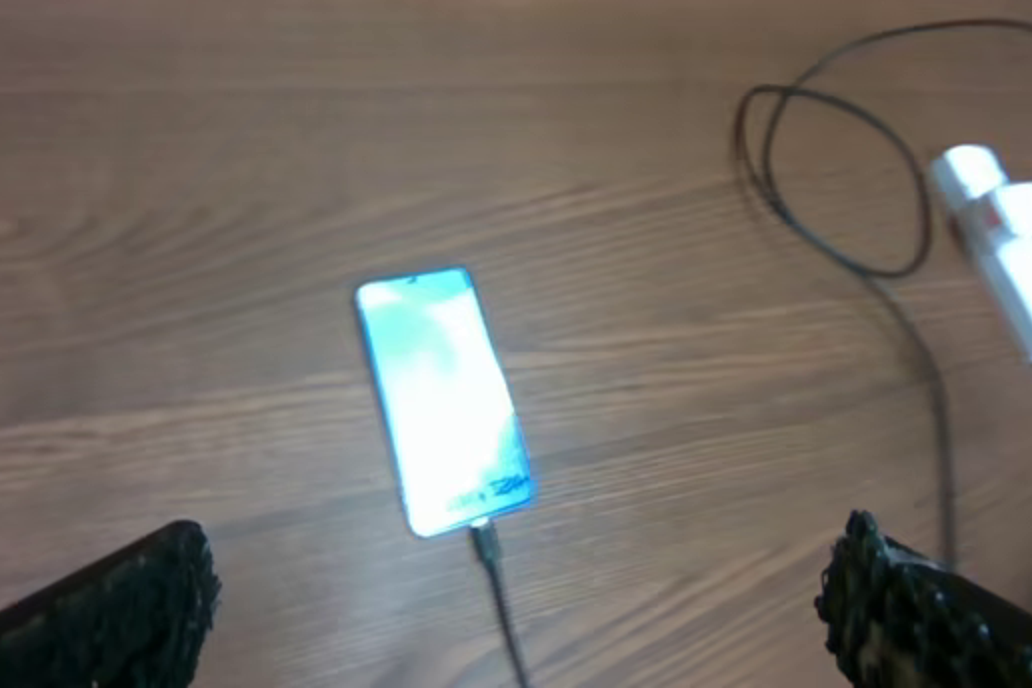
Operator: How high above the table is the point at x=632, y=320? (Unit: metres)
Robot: 0.000
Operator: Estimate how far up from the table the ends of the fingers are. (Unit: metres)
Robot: 0.295
